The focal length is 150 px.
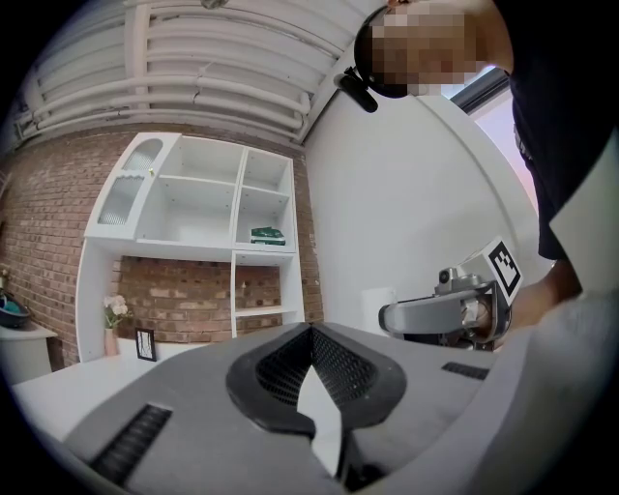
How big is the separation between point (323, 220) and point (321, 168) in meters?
0.484

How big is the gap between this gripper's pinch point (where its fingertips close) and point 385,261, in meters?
0.654

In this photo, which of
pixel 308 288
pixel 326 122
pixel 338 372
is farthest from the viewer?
pixel 326 122

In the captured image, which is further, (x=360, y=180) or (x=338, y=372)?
(x=360, y=180)

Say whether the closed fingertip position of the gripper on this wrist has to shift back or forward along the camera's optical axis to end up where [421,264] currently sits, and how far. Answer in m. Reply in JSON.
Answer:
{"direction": "forward", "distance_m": 0.405}

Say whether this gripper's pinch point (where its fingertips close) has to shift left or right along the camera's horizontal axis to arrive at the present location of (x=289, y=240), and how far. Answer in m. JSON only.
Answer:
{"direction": "left", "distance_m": 0.122}

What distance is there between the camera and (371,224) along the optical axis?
74.2cm

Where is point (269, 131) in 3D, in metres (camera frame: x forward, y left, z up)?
(1.247, 0.439, 1.201)

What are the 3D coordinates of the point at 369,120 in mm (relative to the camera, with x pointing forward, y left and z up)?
(734, -378, 831)

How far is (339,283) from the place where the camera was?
0.918m

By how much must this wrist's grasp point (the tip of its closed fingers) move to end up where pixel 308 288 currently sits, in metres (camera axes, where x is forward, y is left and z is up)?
(0.924, 0.035, -0.244)

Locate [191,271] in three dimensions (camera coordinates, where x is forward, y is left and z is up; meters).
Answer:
(0.687, 0.679, -0.133)

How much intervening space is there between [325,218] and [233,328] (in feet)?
2.964

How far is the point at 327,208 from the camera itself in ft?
3.544

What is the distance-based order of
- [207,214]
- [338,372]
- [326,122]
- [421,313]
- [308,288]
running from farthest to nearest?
[326,122], [308,288], [207,214], [421,313], [338,372]

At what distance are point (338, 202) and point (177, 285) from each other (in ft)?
3.673

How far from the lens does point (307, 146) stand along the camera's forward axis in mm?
1444

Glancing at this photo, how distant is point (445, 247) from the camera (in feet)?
1.427

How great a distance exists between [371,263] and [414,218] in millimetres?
306

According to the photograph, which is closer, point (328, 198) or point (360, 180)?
point (360, 180)

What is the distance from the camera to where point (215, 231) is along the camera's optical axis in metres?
0.761

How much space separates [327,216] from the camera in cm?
107.4

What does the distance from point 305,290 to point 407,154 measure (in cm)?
102.4

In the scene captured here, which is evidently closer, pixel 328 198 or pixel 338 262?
pixel 338 262

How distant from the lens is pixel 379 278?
2.239ft

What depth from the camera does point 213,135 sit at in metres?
1.007
